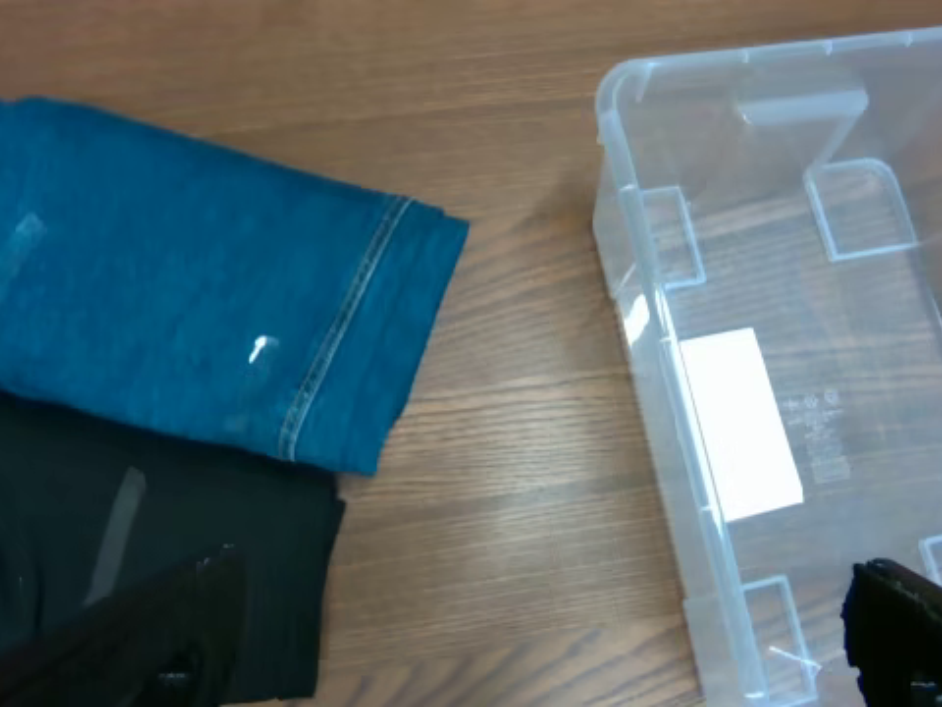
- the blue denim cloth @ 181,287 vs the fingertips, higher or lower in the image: higher
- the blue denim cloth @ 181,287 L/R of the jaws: left
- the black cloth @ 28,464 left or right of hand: left
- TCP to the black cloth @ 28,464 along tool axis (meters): 0.214
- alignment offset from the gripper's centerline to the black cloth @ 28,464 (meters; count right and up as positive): [-0.288, -0.135]
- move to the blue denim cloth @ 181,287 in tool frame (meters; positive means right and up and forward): [-0.214, -0.054, 0.274]
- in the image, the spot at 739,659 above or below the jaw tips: below
